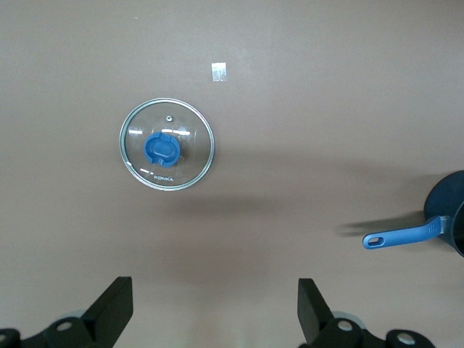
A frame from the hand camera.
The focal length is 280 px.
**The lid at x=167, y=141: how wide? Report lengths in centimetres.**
17 centimetres.

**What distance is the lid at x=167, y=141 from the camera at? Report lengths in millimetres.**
469 millimetres.

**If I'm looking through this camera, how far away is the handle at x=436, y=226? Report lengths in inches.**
20 inches.

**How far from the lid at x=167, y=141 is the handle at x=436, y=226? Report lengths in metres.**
0.50 metres.

